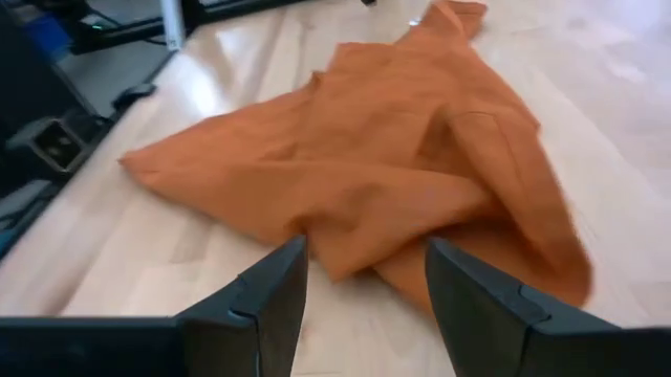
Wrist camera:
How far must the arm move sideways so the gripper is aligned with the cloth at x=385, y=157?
0.9 inches right
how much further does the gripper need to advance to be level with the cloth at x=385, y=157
about 5.7 inches
